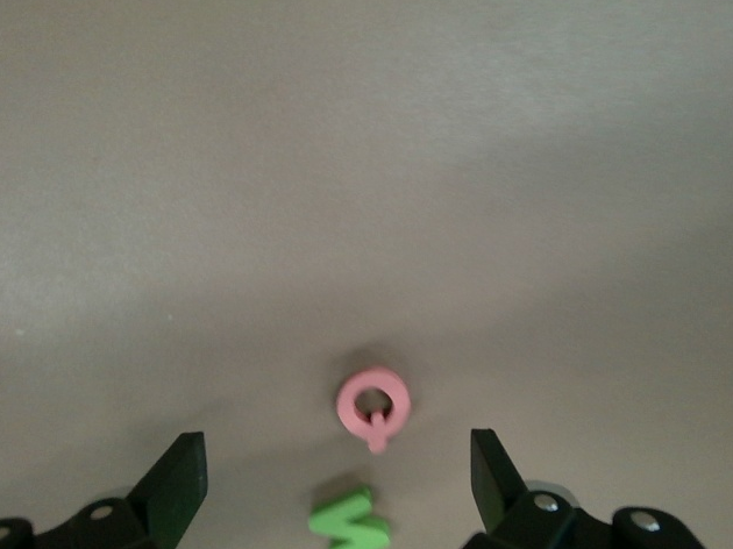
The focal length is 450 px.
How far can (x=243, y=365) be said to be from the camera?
0.209 m

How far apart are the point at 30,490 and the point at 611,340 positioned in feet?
0.940

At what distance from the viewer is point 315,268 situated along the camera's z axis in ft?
0.664

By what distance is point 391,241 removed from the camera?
0.201 m

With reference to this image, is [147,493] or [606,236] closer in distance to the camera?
[147,493]

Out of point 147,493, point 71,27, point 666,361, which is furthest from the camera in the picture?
point 666,361

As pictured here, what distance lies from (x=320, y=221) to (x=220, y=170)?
49 mm

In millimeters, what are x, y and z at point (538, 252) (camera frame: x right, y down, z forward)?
(77, -10, 203)

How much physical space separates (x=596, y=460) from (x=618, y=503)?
0.027 m

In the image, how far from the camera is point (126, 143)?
194 mm

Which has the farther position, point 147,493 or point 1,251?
point 1,251

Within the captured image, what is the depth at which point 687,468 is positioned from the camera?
0.219 m

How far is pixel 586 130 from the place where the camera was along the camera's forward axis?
0.195 m

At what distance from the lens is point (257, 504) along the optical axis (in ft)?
0.718

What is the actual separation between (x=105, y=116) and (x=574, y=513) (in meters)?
0.221

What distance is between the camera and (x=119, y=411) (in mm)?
211

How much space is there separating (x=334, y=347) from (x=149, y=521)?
4.24 inches

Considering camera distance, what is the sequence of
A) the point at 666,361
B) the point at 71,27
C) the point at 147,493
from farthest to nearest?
the point at 666,361
the point at 71,27
the point at 147,493

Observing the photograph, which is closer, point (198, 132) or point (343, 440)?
point (198, 132)

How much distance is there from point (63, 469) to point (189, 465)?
12.7 centimetres

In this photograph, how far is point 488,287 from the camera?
0.671 ft

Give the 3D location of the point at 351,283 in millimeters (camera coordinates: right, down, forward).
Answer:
(-7, 4, 204)

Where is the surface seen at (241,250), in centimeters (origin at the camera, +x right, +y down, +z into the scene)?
(-5.6, -1.1, 20.1)
